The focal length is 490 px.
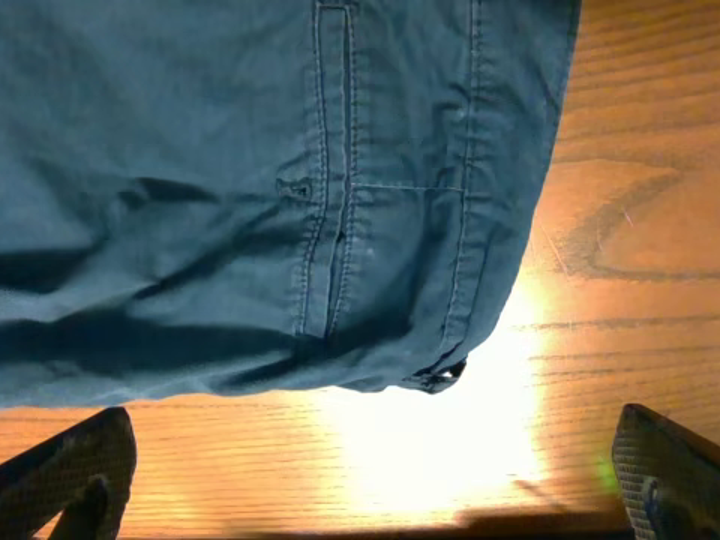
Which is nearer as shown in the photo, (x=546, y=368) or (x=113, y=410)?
(x=113, y=410)

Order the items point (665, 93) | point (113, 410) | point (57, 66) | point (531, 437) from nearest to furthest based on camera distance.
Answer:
point (113, 410) < point (665, 93) < point (57, 66) < point (531, 437)

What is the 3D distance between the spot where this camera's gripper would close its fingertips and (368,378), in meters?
0.150

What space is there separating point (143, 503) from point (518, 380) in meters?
0.259

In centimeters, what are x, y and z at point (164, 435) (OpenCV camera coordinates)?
(-12.0, 10.1, 30.0)

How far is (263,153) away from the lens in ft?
0.715

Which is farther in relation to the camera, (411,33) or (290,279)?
(290,279)

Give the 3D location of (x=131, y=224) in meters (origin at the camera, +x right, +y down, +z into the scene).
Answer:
(-0.110, -0.022, 0.237)

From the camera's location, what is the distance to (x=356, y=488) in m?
0.294

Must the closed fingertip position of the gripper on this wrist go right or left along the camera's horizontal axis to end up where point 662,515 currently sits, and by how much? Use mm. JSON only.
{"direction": "right", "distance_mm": 48}

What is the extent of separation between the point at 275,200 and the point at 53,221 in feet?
0.375

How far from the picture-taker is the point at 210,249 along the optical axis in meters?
0.235

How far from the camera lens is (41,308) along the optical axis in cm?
25.3

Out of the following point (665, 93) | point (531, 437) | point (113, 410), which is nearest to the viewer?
point (113, 410)

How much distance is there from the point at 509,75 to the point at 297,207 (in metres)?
0.105

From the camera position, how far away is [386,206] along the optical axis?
0.710 feet

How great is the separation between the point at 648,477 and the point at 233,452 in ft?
0.859

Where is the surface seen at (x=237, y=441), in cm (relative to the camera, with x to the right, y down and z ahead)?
(-7.3, 10.3, 29.3)

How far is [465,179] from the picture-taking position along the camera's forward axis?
0.209 m

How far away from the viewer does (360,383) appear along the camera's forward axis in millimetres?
247

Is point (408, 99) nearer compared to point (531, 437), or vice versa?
point (408, 99)

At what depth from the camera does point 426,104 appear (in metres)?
0.202

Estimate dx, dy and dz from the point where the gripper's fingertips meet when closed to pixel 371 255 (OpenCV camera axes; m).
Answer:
(0.003, -0.041, 0.129)

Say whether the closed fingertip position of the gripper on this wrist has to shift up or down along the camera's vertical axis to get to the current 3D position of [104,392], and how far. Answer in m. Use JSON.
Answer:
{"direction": "down", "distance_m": 0.029}

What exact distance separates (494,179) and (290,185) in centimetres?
9.0

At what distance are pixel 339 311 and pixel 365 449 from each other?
9.8 cm

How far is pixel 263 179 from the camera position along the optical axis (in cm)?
22.2
